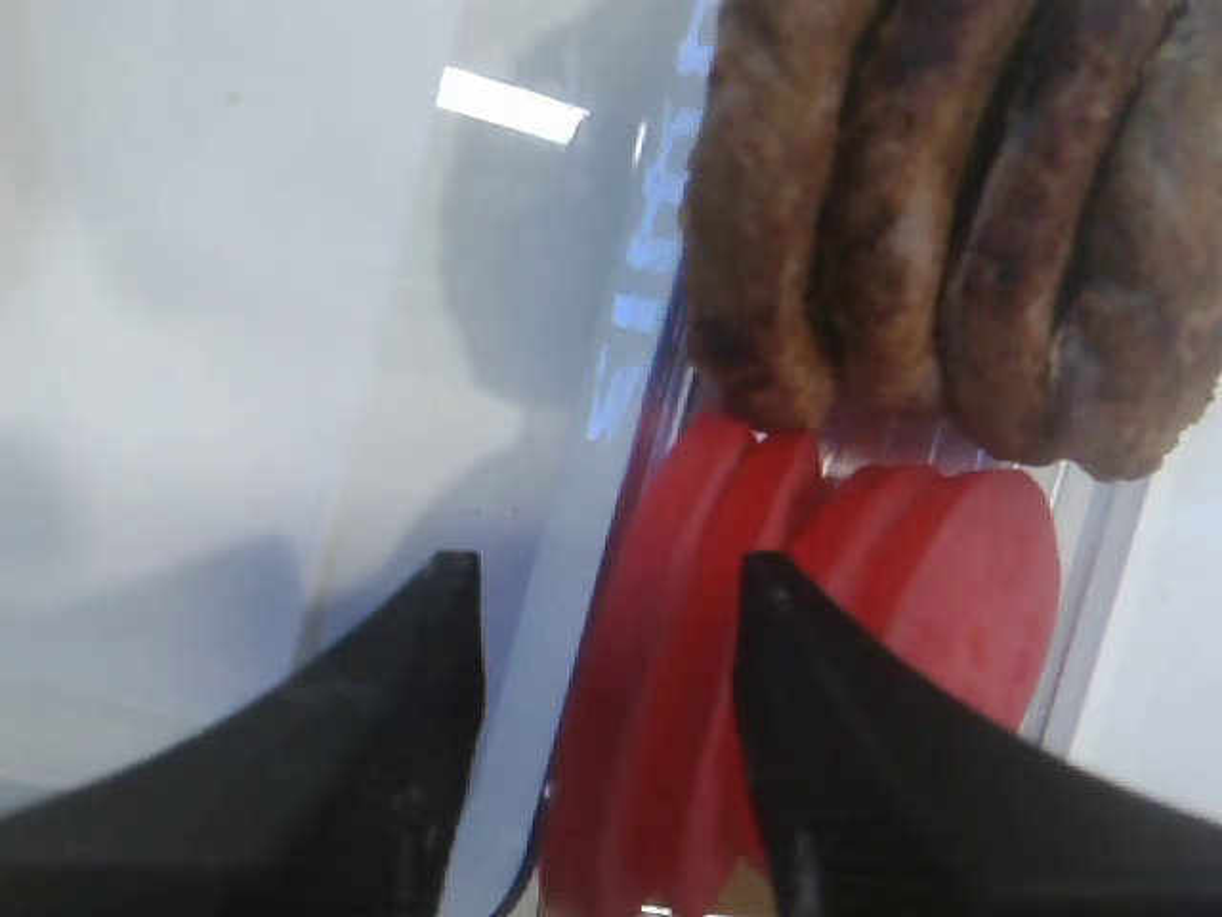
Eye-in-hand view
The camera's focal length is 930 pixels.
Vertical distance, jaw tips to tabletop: 7.0 centimetres
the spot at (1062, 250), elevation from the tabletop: 6.2 centimetres
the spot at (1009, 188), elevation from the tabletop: 6.1 centimetres
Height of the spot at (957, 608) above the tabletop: 3.9 centimetres
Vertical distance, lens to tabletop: 18.7 centimetres
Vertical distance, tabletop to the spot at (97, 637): 0.0 centimetres
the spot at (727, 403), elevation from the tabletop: 5.2 centimetres
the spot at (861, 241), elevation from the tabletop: 6.5 centimetres
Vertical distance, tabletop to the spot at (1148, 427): 5.5 centimetres
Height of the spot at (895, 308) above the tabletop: 6.1 centimetres
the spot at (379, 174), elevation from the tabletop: 0.0 centimetres
